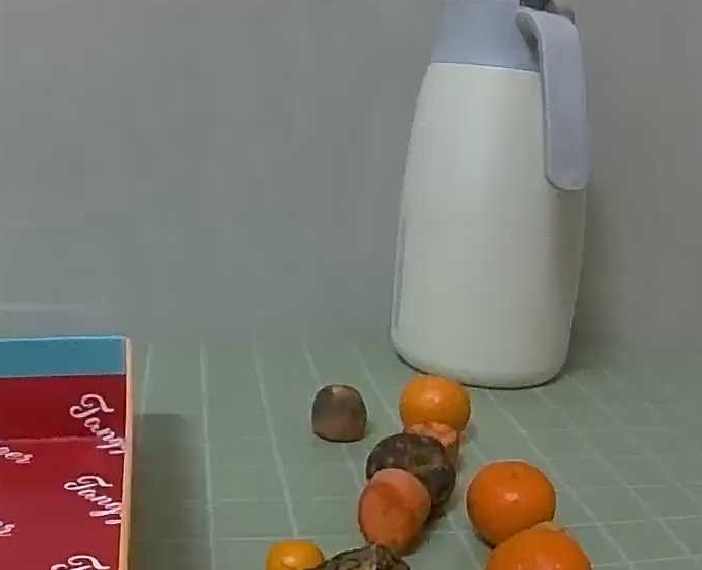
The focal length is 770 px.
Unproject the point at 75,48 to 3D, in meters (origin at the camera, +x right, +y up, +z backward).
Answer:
(-0.202, 0.189, -0.544)

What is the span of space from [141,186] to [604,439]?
380 millimetres

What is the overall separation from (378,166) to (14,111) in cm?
28.5

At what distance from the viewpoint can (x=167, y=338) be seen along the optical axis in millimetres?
599

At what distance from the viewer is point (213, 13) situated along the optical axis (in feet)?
1.828

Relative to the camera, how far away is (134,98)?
561 millimetres

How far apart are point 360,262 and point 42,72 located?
0.291 meters

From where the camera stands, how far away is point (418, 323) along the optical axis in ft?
1.720

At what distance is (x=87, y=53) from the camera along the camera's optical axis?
54.8 centimetres

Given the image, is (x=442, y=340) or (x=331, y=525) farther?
(x=442, y=340)

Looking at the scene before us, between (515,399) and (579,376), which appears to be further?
(579,376)

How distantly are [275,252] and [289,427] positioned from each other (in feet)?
0.669

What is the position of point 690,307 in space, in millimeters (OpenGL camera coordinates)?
(319, -9, -676)

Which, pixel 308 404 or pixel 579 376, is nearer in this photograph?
pixel 308 404

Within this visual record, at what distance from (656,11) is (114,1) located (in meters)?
0.445

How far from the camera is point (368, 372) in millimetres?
530

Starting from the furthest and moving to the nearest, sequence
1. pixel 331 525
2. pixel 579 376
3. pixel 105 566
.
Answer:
pixel 579 376, pixel 331 525, pixel 105 566

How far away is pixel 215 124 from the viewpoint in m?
0.576

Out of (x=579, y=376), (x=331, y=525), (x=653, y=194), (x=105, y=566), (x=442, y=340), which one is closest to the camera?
(x=105, y=566)

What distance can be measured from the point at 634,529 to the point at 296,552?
0.177 m

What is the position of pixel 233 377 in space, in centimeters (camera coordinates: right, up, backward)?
(-7.7, -6.1, -50.0)

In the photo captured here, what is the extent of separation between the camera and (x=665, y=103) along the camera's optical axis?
2.063 feet

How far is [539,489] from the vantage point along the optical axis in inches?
12.41
